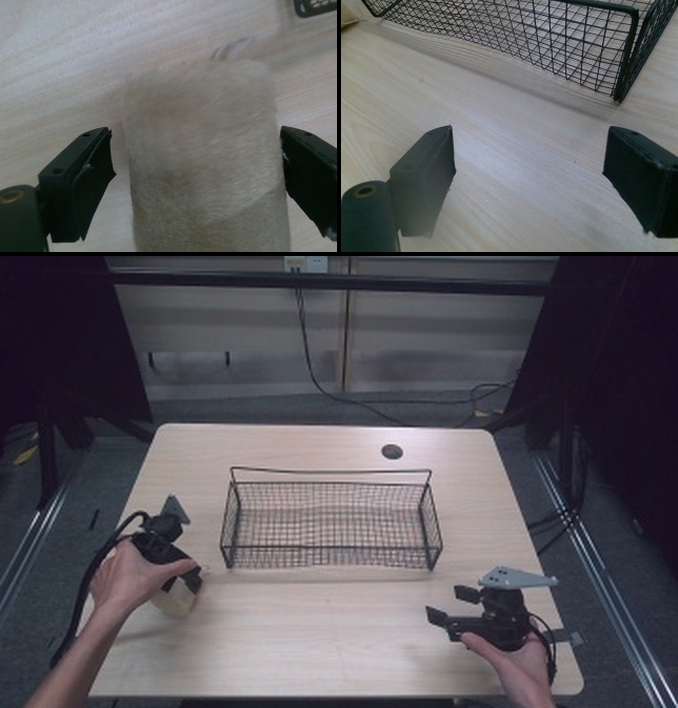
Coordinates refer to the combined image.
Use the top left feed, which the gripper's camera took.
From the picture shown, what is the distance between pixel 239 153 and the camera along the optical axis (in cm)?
6.8

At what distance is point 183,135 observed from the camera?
68 millimetres

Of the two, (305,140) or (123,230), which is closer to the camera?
(305,140)

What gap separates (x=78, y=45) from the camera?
0.109 metres

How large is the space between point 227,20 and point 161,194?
92 millimetres

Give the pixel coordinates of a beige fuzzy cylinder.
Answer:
[201, 157]

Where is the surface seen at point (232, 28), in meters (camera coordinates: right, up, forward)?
(0.033, 0.050, 0.116)

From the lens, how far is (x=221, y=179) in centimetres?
6.8

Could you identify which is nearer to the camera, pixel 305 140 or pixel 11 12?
pixel 305 140

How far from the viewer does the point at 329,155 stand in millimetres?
71

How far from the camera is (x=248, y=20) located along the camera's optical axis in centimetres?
11.6

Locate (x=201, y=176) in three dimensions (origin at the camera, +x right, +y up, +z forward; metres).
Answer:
(0.010, -0.015, 0.068)

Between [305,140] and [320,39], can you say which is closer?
[305,140]

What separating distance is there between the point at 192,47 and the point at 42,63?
0.073m

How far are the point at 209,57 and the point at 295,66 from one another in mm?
50

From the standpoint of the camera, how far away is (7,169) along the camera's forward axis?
0.122 metres

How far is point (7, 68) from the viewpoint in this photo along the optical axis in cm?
10.8

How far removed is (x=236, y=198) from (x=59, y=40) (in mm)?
102
